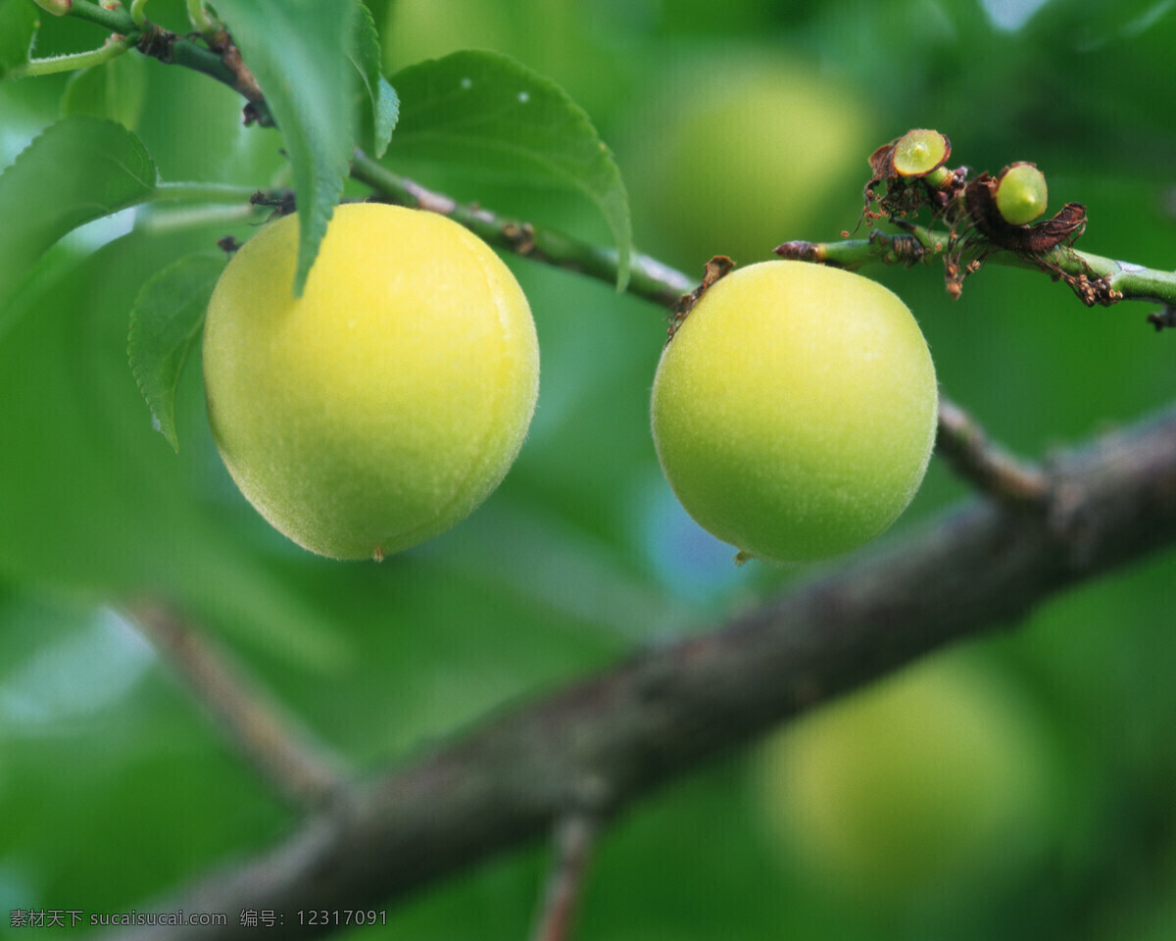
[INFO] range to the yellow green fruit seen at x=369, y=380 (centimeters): 19.6
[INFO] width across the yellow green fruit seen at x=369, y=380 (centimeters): 4.0
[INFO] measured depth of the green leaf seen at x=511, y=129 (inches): 8.8
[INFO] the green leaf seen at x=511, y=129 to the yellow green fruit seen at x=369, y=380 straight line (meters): 0.045
